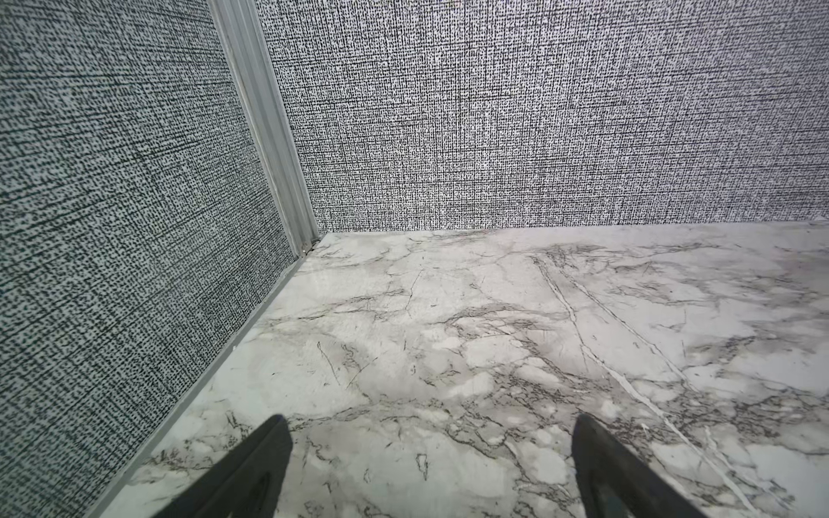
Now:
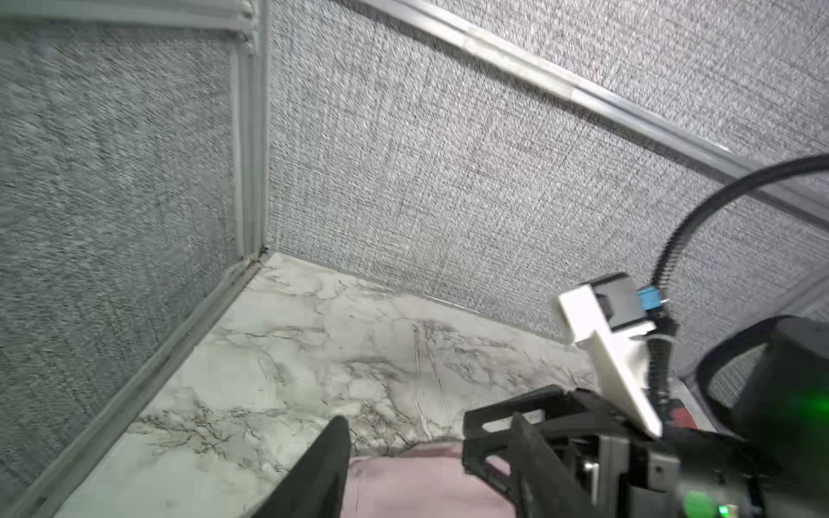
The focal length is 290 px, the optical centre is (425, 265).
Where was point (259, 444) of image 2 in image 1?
[331, 472]
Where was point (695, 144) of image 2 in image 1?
out of view
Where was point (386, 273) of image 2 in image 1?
[467, 216]
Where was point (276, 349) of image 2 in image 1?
[341, 328]
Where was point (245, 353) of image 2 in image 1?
[298, 340]
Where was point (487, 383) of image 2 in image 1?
[706, 300]
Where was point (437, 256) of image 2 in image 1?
[531, 161]
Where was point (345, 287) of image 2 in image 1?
[419, 242]
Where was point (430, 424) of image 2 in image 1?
[637, 382]
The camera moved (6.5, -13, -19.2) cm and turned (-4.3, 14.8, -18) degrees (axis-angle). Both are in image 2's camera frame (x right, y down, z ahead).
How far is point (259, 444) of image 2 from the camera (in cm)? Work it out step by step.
Match in image 1: (331, 472)
Lens distortion: small, but non-square pixels can throw off triangulation
Depth ~ 37.1 cm
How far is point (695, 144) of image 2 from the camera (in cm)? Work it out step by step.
Match in image 1: out of view, so can't triangulate
Depth ~ 51.0 cm
